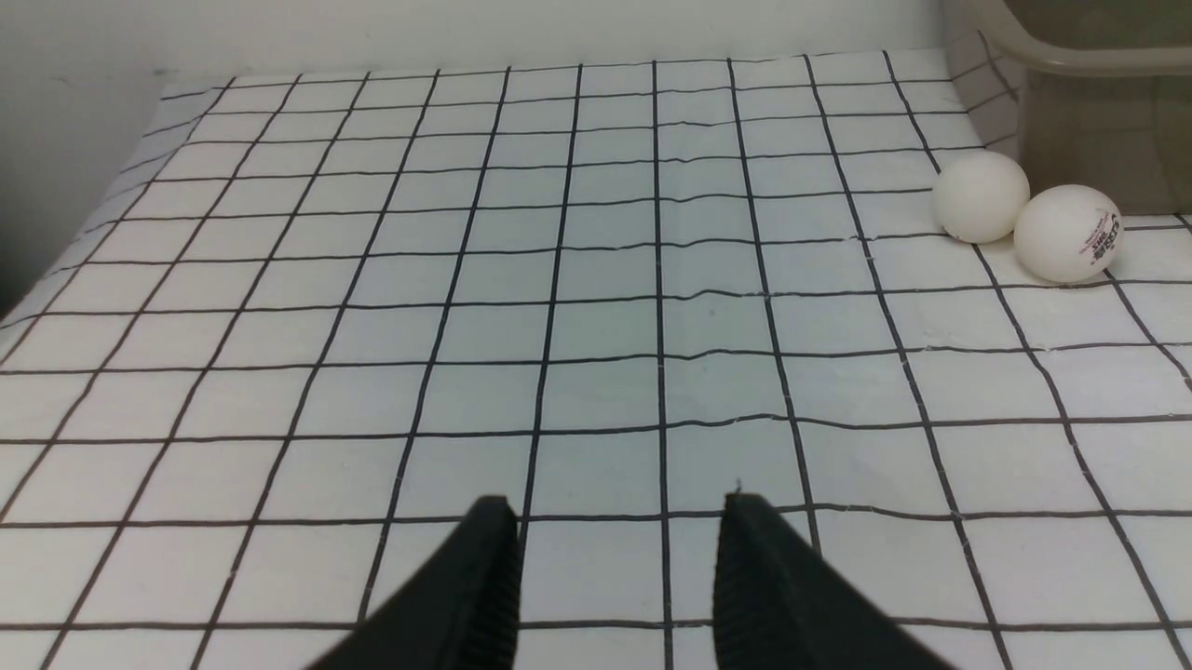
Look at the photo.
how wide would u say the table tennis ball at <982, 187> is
I'd say 3.8 cm.
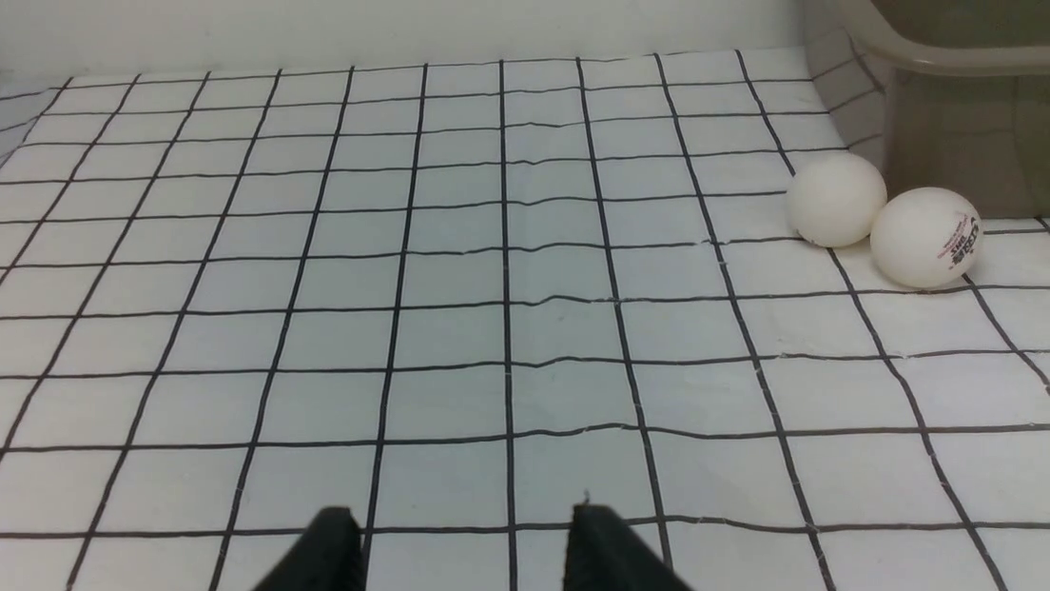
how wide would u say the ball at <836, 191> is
I'd say 3.8 cm.
